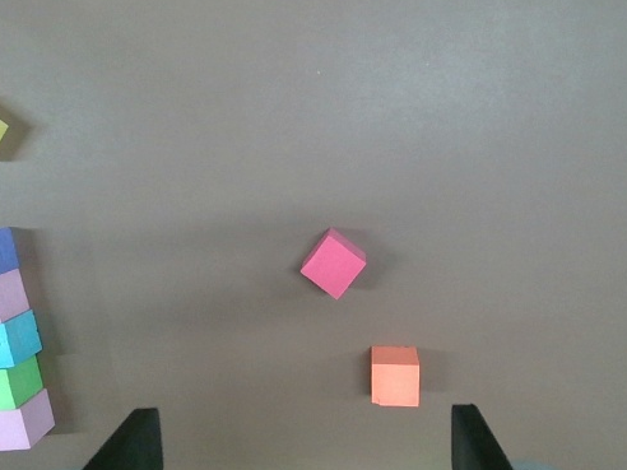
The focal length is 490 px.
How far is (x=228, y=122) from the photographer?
25.52 inches

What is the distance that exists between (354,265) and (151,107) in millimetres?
336

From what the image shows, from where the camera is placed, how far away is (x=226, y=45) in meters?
0.630

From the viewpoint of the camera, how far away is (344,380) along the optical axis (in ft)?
2.307

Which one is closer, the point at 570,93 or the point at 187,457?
the point at 570,93

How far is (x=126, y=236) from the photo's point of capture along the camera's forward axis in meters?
0.691

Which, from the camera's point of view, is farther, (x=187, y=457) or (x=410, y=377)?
(x=187, y=457)

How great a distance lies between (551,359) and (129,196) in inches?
24.54

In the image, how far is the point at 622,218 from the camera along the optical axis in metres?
0.624

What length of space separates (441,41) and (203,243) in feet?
1.339

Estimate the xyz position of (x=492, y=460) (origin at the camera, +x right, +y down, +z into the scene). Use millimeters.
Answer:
(43, 54, 115)

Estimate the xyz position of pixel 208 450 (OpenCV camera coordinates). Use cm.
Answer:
(-15.7, 32.2, 74.6)

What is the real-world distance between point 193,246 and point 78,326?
0.213 m

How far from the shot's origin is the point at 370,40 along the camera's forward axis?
0.612 m

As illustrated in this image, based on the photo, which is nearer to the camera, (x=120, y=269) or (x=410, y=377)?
(x=410, y=377)

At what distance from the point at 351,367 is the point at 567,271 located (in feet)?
1.065

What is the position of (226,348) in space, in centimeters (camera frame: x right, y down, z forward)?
(-12.3, 16.1, 71.0)

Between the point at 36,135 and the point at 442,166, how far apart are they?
21.33 inches

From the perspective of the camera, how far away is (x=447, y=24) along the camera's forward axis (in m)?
0.599

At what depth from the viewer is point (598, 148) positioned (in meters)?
0.610

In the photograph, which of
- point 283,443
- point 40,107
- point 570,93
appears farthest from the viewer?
point 283,443

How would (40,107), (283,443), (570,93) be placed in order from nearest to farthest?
(570,93), (40,107), (283,443)

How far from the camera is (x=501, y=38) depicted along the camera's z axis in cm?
59.7
